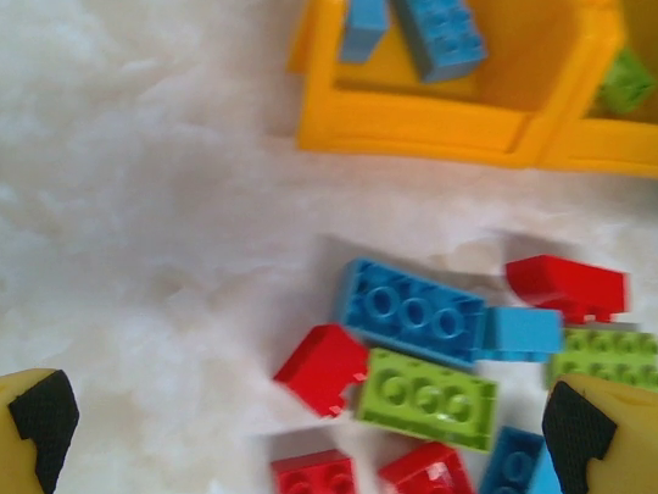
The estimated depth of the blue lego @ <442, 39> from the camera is 9.6 inches.
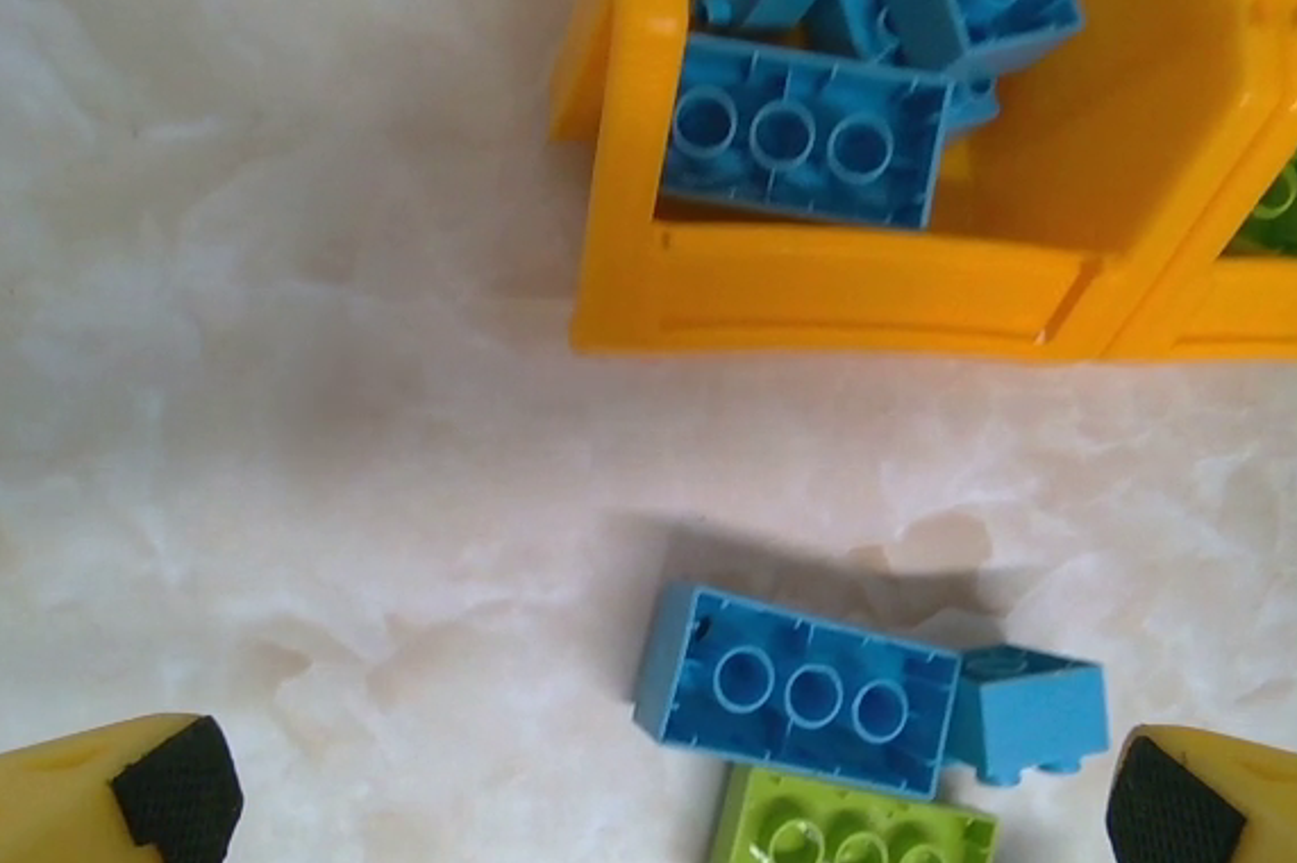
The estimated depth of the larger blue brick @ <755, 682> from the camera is 7.3 inches.
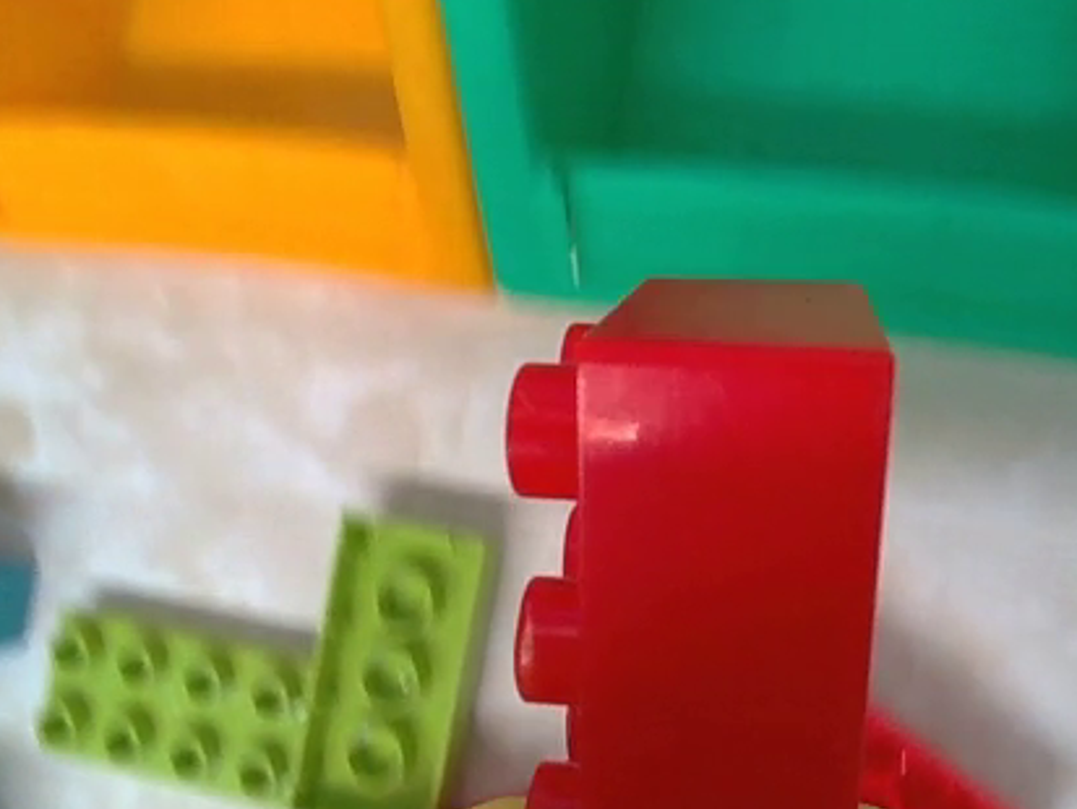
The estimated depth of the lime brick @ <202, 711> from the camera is 8.5 inches.
